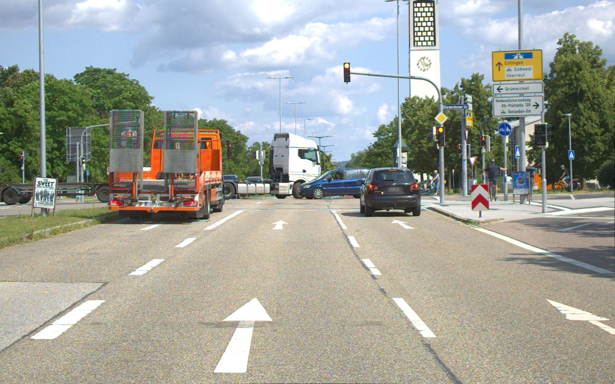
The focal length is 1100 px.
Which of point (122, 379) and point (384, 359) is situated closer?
point (122, 379)

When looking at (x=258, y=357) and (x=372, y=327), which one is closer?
(x=258, y=357)

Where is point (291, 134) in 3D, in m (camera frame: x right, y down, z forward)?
(-0.81, -3.22, 66.07)

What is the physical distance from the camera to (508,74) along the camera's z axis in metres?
42.5

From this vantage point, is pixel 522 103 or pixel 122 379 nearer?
pixel 122 379

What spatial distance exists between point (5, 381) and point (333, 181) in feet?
164

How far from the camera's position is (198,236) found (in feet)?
81.7

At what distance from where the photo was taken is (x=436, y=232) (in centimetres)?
2670

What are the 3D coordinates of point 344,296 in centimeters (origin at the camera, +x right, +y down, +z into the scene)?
(48, 132, 1351)

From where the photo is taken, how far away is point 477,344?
32.2 feet

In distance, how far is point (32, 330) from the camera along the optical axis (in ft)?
34.6

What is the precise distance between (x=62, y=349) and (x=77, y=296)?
3.90 metres

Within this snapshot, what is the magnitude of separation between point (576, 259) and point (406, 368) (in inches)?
447

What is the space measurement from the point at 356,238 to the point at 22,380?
16814 mm

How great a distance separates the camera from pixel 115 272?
16.5 metres

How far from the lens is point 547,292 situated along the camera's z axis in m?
14.1

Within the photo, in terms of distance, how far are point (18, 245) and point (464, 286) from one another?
34.0 ft

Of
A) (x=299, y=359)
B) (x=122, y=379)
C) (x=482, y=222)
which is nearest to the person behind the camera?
(x=122, y=379)

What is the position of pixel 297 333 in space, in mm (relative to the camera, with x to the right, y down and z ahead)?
(-79, 1377, 10462)

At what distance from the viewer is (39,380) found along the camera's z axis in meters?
8.06

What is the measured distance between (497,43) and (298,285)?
29589mm

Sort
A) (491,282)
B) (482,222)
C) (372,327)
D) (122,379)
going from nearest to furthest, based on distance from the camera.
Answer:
(122,379)
(372,327)
(491,282)
(482,222)

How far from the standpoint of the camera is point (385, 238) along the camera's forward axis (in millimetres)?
24323
